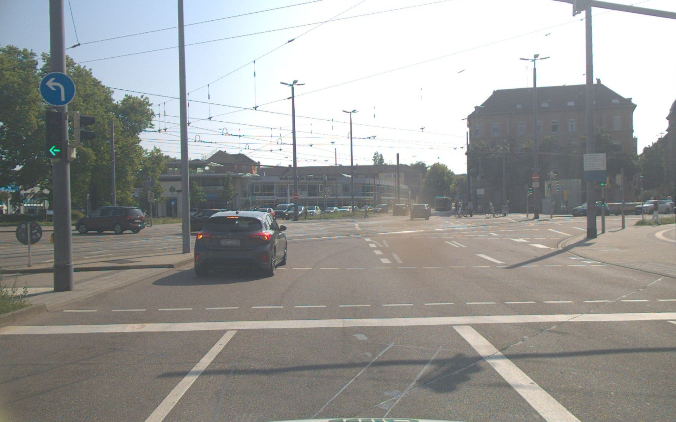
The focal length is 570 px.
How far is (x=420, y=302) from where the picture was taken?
9.20 meters

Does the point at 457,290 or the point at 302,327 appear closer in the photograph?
the point at 302,327

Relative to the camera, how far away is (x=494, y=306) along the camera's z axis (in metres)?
9.03

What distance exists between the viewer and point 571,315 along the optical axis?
27.1ft

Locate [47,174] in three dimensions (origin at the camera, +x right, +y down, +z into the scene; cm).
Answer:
(-3686, -398, 7074)

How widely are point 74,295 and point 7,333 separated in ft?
10.6

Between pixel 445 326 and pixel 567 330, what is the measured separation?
5.08 ft

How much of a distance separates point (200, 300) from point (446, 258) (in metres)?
9.96

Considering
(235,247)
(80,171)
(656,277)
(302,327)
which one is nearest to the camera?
(302,327)

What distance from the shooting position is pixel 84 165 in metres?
66.5

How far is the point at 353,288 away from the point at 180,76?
33.3 feet

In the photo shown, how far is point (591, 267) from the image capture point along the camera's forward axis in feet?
49.7

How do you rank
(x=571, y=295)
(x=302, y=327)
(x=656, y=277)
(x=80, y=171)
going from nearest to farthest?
(x=302, y=327) → (x=571, y=295) → (x=656, y=277) → (x=80, y=171)

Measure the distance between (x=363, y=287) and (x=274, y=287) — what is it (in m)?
1.76

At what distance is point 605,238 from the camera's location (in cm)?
2451

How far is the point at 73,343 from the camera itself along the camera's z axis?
6619 mm

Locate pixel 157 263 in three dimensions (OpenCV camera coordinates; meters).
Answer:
(-4.81, 1.37, 14.66)

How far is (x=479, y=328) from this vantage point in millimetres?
7264

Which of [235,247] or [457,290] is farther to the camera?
[235,247]

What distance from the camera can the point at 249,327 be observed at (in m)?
7.38

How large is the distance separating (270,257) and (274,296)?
2.39 metres

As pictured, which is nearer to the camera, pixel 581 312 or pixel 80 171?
pixel 581 312

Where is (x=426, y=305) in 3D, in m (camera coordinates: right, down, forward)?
(1.33, 1.50, 9.15)
